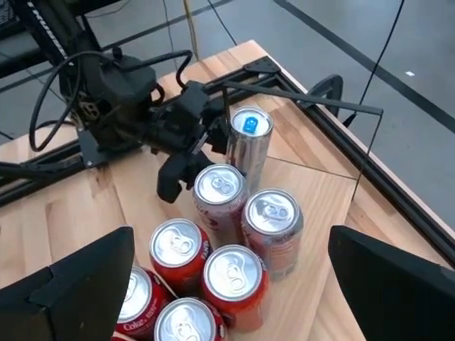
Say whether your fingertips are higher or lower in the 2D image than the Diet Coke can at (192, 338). Higher
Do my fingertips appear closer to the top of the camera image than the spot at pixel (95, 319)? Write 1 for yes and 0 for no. 1
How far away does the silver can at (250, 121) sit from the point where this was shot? Around 15.5 inches
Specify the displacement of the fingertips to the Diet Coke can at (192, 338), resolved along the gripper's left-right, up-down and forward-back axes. Left by 0.8 inches, down by 6.5 inches, forward by 4.5 inches
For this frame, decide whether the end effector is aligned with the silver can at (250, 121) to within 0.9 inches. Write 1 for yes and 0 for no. 0
